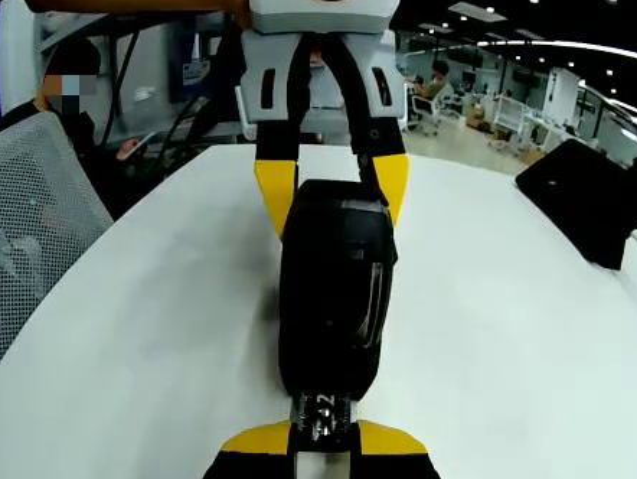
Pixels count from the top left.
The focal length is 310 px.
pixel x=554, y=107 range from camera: 147.7 inches
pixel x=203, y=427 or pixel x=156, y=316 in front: Pixel x=203, y=427
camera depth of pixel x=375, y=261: 4.6 inches
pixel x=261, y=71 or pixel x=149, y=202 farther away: Pixel x=149, y=202
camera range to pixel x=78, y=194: 9.8 inches
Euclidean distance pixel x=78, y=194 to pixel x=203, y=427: 11.0 inches
